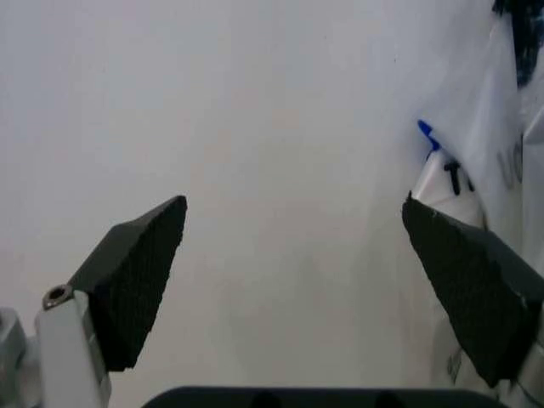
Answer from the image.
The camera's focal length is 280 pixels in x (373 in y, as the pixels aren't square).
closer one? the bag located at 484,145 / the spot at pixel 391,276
bag located at 484,145
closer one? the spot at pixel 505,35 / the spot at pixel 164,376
spot at pixel 505,35
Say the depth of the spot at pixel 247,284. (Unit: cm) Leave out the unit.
37.4
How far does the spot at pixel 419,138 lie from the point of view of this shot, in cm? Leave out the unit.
35.7
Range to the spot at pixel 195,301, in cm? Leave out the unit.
37.2
